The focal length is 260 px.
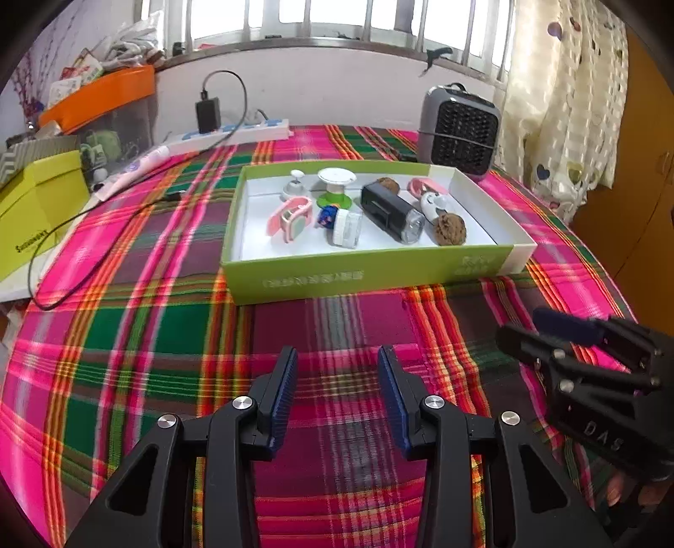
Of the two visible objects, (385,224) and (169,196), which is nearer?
(385,224)

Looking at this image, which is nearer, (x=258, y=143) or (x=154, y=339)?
(x=154, y=339)

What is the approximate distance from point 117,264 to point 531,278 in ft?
1.264

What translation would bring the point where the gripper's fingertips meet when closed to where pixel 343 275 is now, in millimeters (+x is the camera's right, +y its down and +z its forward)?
(4, -41, 21)

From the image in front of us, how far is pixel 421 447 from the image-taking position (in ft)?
0.208

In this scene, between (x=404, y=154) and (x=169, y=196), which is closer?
(x=169, y=196)

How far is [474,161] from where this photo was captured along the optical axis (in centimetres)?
29.3

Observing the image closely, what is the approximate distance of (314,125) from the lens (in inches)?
19.11

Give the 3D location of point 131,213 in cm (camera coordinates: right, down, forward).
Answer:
(-24.6, -8.8, 23.0)

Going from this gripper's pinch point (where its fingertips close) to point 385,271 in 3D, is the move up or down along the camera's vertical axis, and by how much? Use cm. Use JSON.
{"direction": "up", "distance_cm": 4.4}

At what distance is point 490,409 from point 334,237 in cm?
15.5

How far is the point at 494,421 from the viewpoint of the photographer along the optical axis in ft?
0.222

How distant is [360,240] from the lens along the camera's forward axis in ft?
0.674

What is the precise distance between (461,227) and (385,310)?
10.3 centimetres

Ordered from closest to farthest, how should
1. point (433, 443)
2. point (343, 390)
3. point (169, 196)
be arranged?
point (433, 443) → point (343, 390) → point (169, 196)

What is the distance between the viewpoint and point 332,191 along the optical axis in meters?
0.222

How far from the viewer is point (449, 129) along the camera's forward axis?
0.269 meters

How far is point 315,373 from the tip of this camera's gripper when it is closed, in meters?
0.016

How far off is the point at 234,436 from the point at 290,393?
0.039m

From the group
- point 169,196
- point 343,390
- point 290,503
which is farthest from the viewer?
point 169,196

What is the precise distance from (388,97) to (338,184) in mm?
496

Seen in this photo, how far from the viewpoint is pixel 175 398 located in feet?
0.366

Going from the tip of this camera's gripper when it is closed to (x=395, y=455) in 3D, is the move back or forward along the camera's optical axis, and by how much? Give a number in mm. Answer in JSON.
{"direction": "back", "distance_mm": 28}

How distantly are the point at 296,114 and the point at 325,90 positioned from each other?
0.300 ft

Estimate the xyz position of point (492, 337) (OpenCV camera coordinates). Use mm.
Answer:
(106, 35, 151)

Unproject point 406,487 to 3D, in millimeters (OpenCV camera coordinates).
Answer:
(32, 94, 91)

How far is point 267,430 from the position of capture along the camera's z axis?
0.228ft
